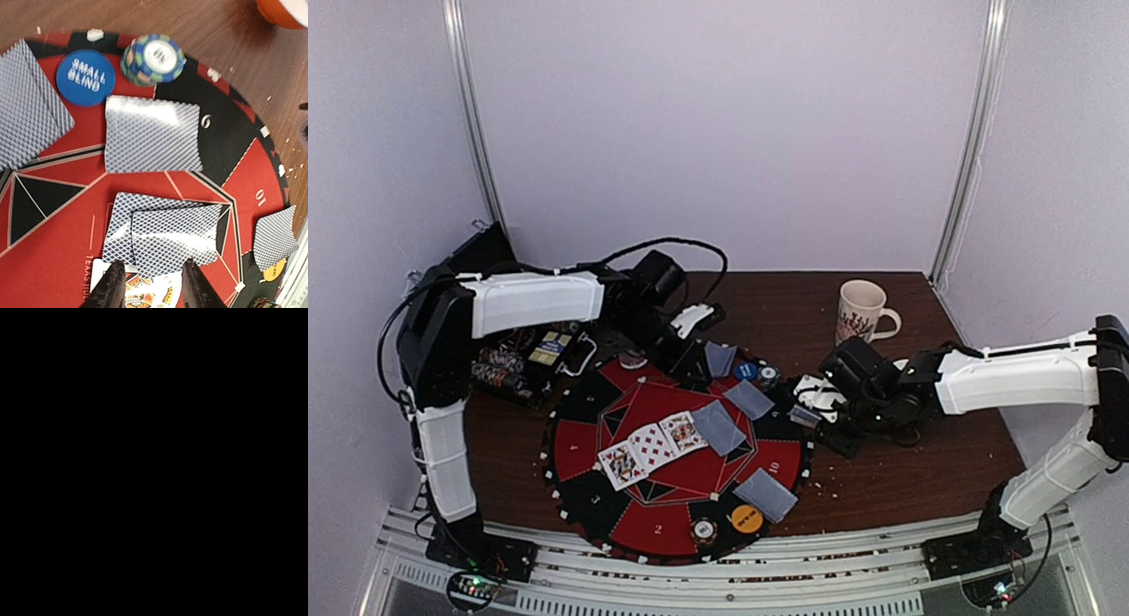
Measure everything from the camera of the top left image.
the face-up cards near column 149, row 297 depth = 16.3 centimeters
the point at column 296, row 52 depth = 29.8 centimeters
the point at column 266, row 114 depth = 24.4 centimeters
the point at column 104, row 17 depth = 17.4 centimeters
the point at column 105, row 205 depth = 16.3 centimeters
